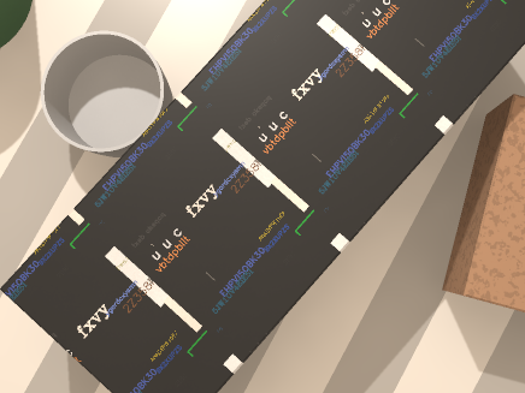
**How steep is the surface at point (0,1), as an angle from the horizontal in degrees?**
89 degrees

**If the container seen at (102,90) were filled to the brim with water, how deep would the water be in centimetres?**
2.7 centimeters

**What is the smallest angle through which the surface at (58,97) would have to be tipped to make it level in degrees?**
87 degrees

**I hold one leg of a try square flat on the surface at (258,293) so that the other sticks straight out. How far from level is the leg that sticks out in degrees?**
90 degrees

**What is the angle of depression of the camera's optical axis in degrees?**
85 degrees

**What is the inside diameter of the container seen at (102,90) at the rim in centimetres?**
4.7 centimeters

